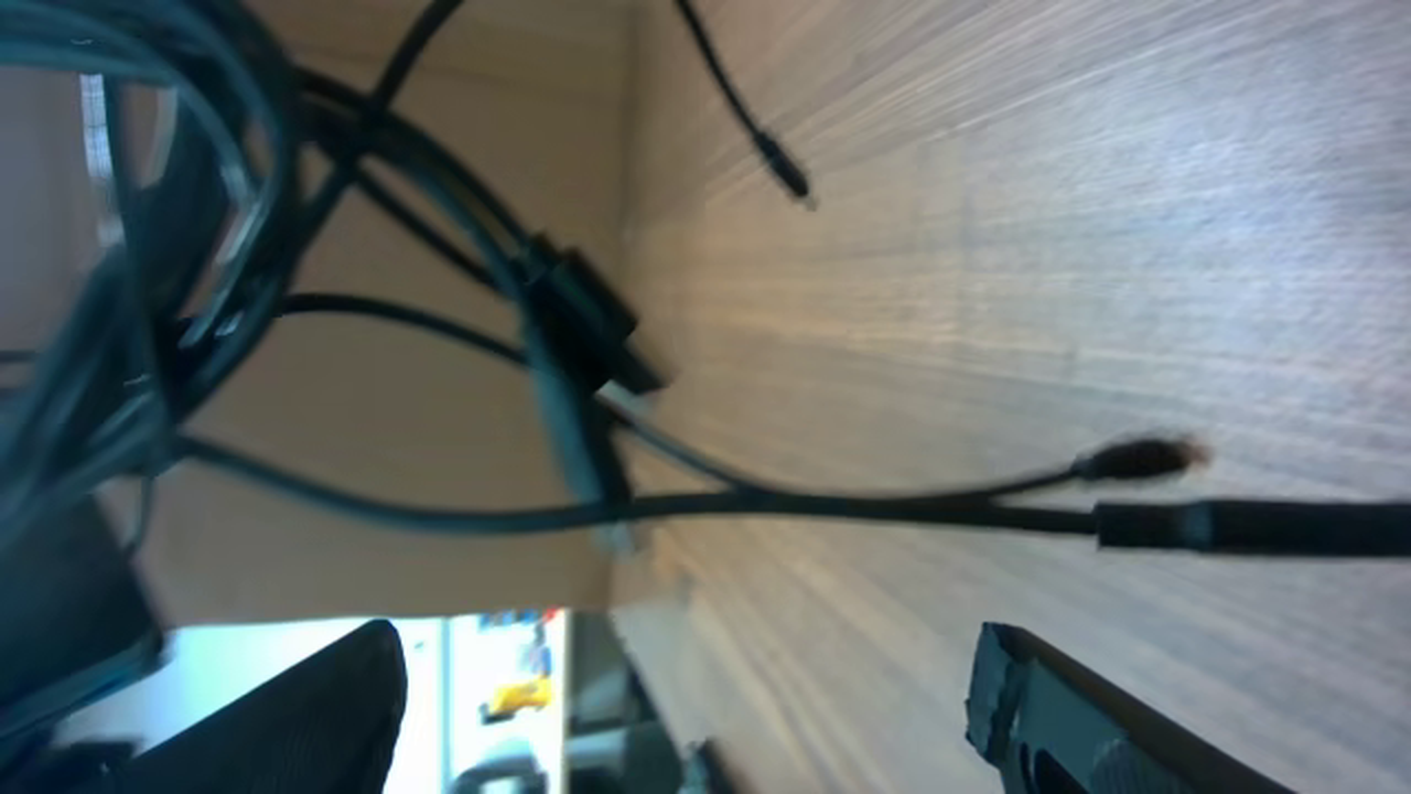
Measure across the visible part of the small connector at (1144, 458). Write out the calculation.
Real size ≈ 4.3 cm
Endpoints: (1076, 462), (1208, 456)
Apparent size = √((1208 − 1076)² + (462 − 456)²) = 132 px
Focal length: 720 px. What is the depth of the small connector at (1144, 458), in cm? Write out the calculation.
Distance from the camera = focal length × real size / apparent size = 720 × 4.3 / 132 = 23.5 cm
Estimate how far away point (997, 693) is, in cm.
9.1
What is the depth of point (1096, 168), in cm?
24.4
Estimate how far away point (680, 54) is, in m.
0.688
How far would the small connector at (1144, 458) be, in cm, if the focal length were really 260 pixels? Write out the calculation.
Distance from the camera = focal length × real size / apparent size = 260 × 4.3 / 132 = 8.5 cm
